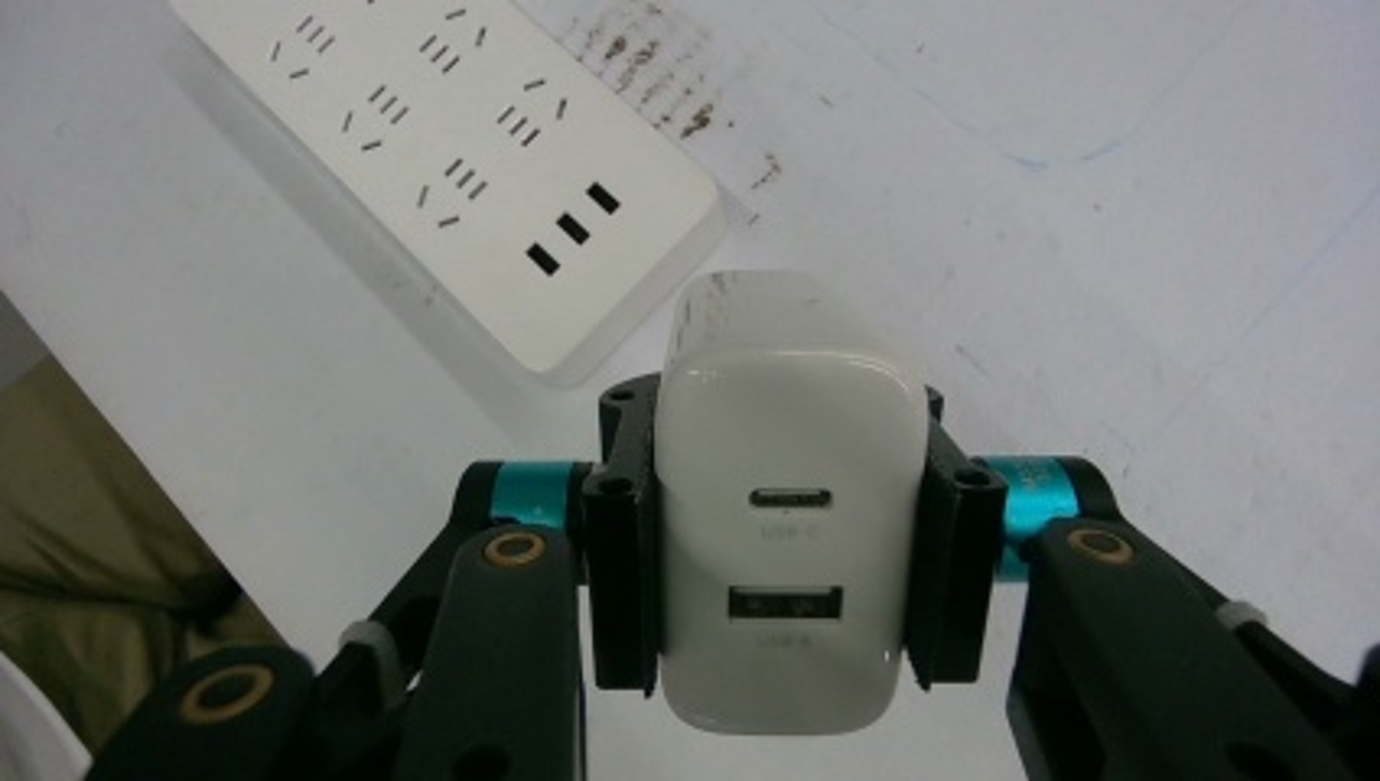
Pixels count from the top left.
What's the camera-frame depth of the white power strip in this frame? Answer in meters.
Roughly 0.234 m
